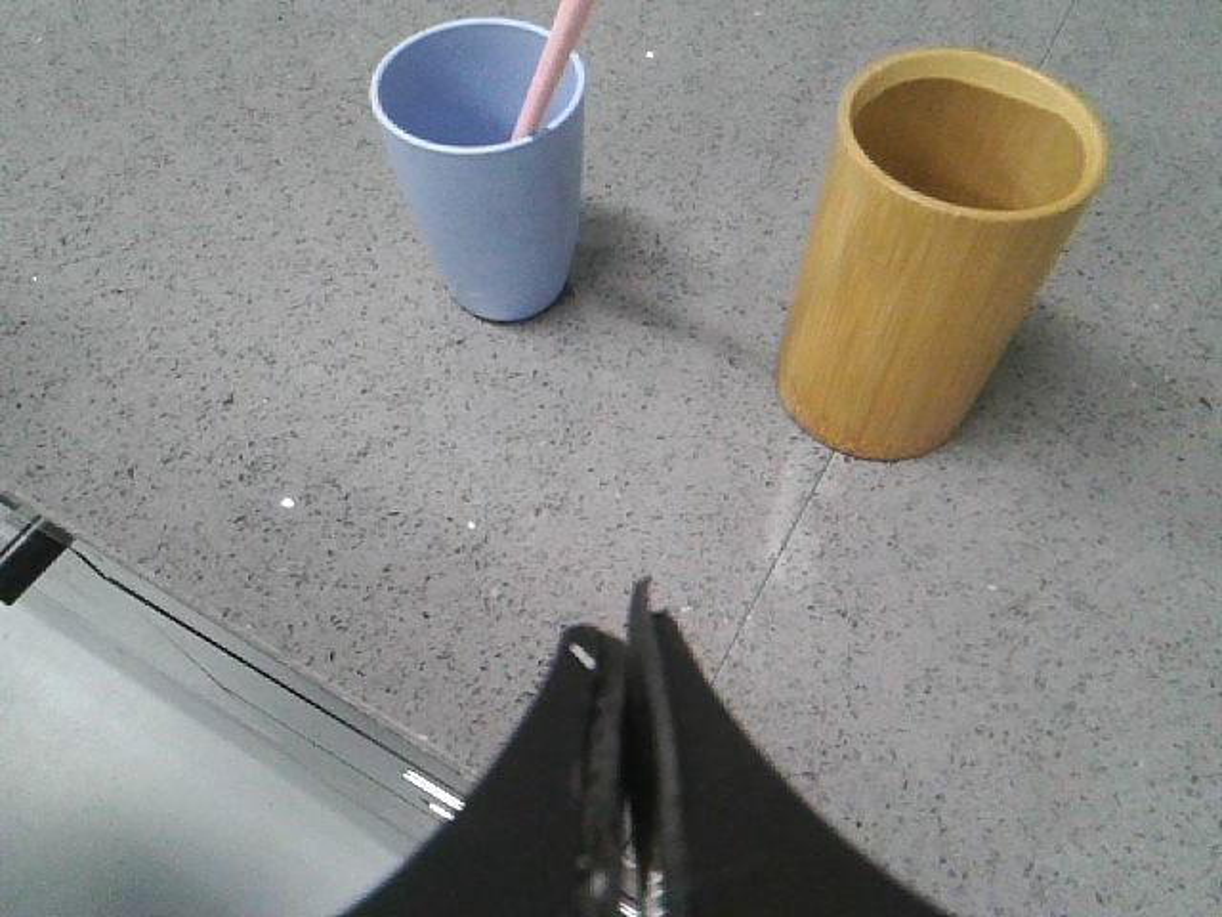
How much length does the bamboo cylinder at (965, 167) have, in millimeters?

147 millimeters end to end.

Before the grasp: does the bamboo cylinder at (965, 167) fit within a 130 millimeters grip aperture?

yes

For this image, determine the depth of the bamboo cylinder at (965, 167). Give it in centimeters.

I'd say 33.9 centimeters.

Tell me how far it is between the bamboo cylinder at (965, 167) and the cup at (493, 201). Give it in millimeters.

About 170 millimeters apart.

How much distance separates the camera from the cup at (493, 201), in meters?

I'd estimate 0.343 meters.

